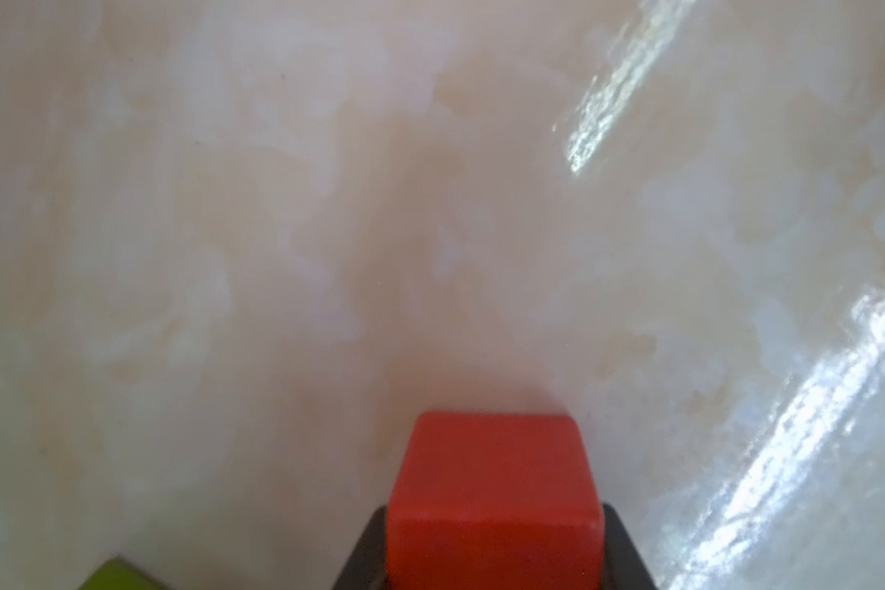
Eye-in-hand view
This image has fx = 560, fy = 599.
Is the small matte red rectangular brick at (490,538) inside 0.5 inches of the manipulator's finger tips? no
